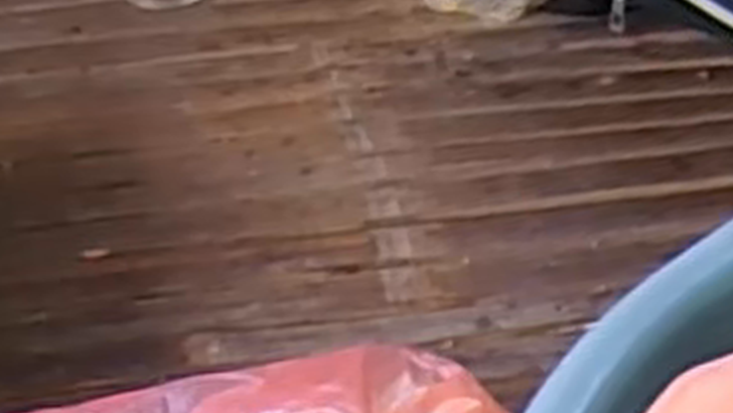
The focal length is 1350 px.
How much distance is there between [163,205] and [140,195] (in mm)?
16

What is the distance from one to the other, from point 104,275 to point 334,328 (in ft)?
0.361

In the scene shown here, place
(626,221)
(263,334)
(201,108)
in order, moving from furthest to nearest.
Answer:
(201,108), (626,221), (263,334)

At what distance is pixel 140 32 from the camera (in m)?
0.773

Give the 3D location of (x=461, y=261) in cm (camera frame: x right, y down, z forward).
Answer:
(4.3, 2.5, 61.1)

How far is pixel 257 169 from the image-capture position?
663mm

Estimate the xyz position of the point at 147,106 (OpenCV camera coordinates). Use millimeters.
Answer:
(-115, -53, 711)

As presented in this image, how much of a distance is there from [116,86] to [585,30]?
0.869ft

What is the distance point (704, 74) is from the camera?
73.5 centimetres

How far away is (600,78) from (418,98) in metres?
0.103

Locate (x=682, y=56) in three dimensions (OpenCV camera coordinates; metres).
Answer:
(0.176, -0.083, 0.750)

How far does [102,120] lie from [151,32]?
0.087 m

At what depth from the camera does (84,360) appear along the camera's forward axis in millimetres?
559

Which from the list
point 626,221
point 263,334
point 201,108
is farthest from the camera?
point 201,108

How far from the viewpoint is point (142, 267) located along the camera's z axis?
60.8 cm

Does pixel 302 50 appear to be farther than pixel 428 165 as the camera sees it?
Yes

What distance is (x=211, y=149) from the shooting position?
67.6cm

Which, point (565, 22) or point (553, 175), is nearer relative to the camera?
point (553, 175)

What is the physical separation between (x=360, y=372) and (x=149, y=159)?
0.325m

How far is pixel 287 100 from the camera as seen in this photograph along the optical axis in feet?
2.329

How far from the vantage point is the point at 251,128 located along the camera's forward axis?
2.264 ft

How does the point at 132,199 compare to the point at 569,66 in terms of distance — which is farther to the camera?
the point at 569,66

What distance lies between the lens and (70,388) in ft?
1.783
